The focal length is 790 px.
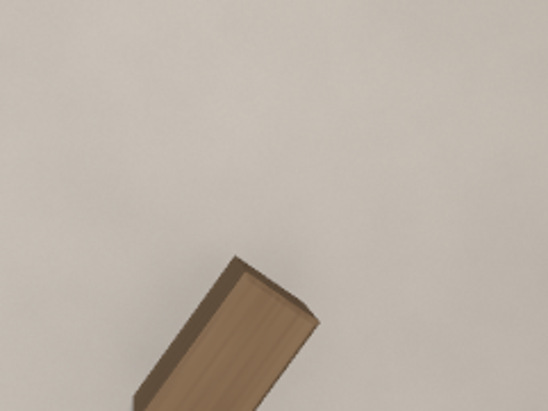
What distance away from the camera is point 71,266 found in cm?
18.3

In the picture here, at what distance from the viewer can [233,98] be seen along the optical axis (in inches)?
7.26

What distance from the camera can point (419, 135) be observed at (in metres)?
0.19

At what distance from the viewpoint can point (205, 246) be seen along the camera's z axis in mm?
188

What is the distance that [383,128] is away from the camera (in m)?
0.19

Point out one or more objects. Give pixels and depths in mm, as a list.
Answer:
- block [221, 364]: 172 mm
